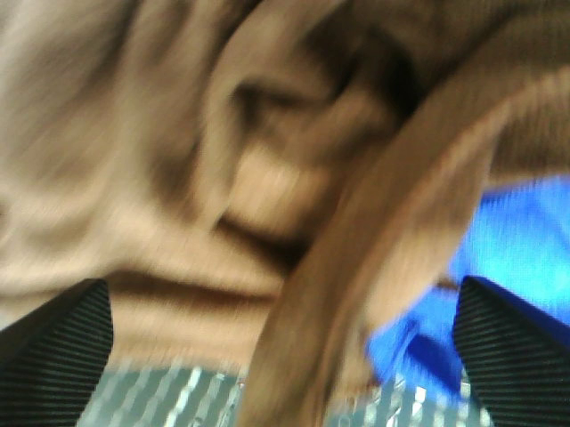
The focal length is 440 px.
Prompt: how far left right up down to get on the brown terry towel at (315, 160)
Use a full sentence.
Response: 1.2 cm to the right and 2.9 cm up should do it.

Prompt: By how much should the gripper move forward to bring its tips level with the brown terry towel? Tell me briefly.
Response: Looks like 4.5 cm.

